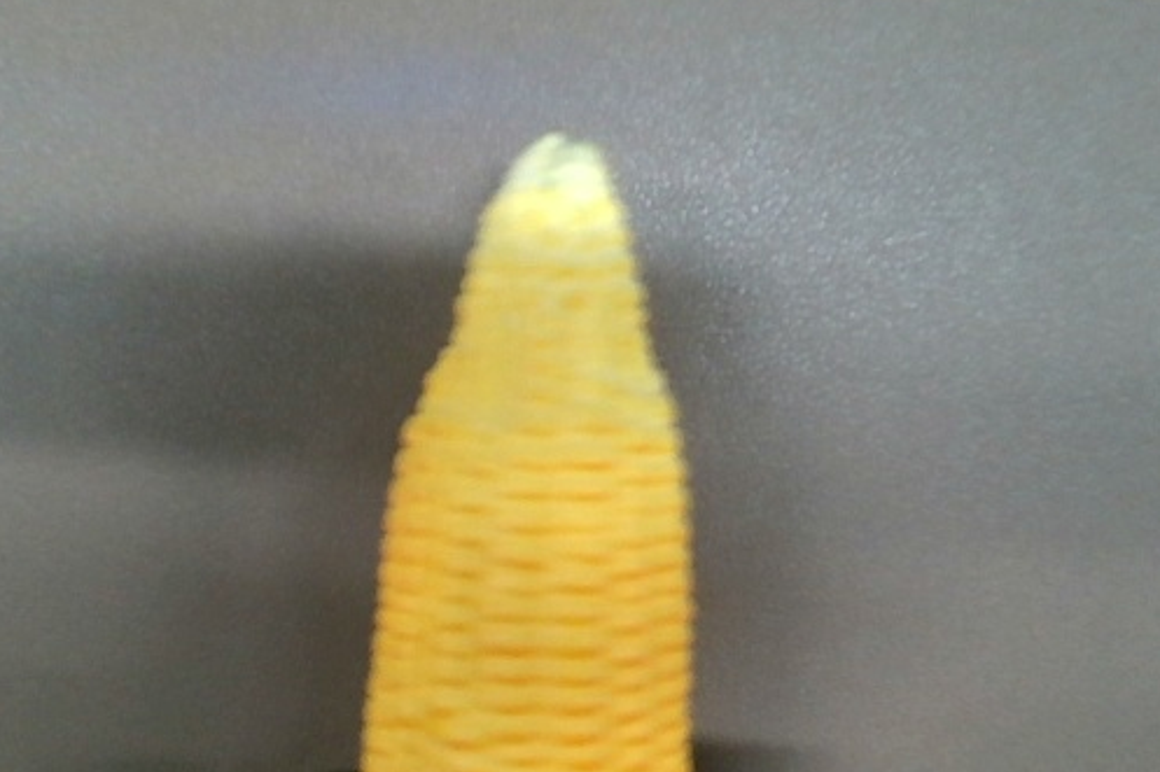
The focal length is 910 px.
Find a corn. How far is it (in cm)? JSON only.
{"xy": [533, 609], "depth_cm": 11.1}
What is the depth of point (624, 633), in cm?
11.5
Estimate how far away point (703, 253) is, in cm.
13.1
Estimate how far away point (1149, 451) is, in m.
0.136
